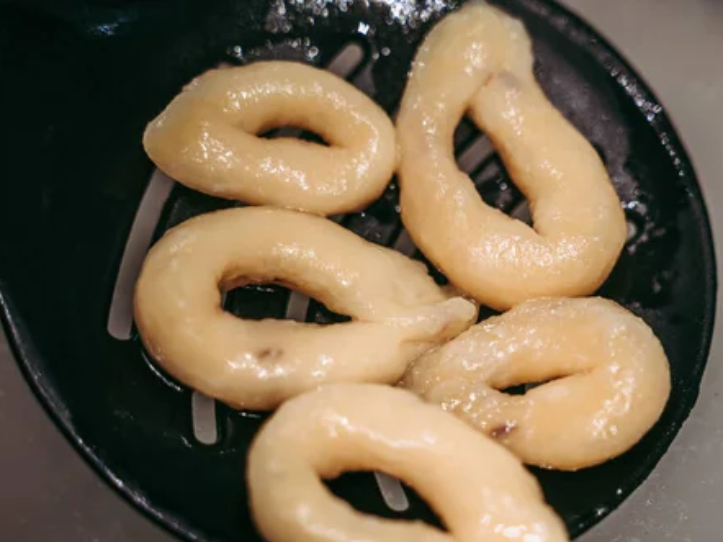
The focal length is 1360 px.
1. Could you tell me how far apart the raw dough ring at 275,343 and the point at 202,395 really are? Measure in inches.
About 0.6 inches.
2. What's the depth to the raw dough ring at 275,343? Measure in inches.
About 7.7 inches.
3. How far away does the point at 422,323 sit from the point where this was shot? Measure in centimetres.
About 20.1 centimetres.
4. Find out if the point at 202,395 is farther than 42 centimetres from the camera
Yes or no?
No.
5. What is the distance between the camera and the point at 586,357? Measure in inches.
About 8.0 inches.
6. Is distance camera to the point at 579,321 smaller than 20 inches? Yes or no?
Yes.
